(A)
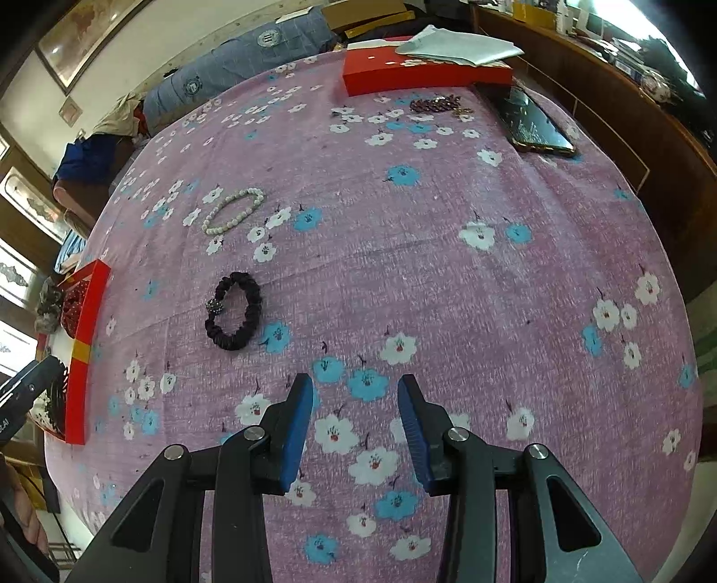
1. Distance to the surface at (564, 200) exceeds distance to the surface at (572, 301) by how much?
Approximately 0.026 m.
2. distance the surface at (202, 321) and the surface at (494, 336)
My estimate is 0.213 m.
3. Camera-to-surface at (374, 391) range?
Its depth is about 0.151 m.
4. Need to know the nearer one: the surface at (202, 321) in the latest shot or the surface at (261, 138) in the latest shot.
Going with the surface at (202, 321) in the latest shot.
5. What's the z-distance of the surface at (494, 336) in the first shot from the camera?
Depth: 0.145 m.
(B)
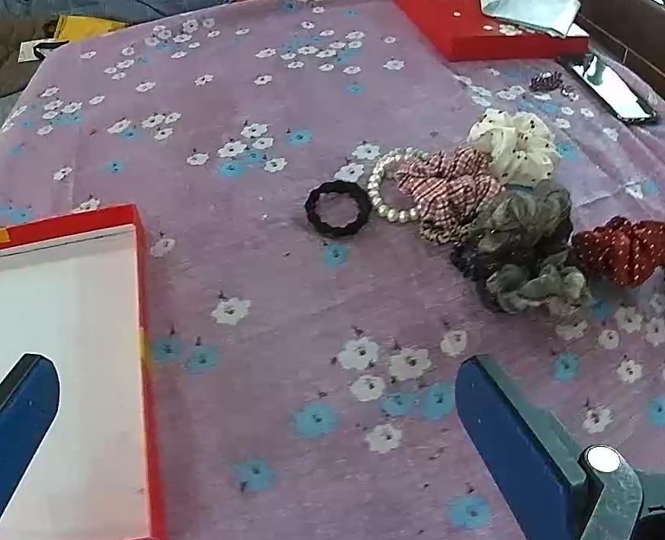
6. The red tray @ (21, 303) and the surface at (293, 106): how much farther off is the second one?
About 0.175 m.
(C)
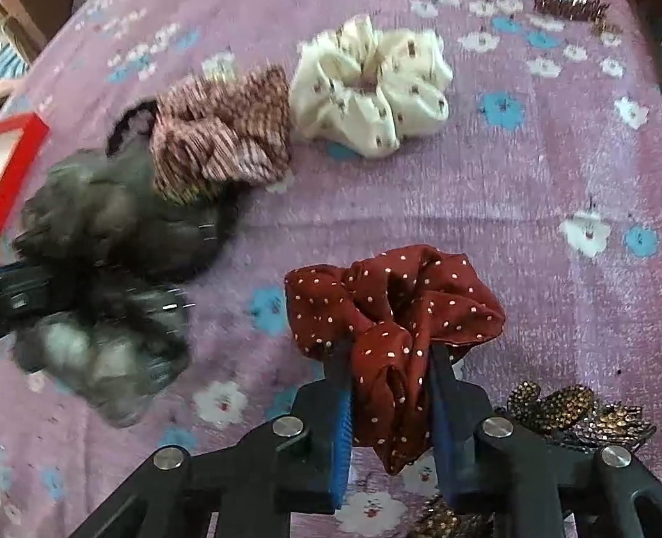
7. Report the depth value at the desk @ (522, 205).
I'd estimate 0.169 m.
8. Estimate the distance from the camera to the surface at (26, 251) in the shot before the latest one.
Its depth is about 0.345 m.
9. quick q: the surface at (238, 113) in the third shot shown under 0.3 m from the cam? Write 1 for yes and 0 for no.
1
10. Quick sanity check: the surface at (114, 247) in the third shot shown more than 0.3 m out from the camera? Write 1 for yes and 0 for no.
0
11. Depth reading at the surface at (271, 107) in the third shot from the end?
Roughly 0.338 m.
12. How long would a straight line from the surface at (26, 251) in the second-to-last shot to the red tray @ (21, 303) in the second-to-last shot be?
Approximately 0.058 m.
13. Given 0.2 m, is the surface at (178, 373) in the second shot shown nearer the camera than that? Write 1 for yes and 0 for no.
0
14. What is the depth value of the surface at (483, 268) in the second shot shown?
Looks like 0.316 m.
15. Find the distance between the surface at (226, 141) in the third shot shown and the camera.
0.183 m or so.
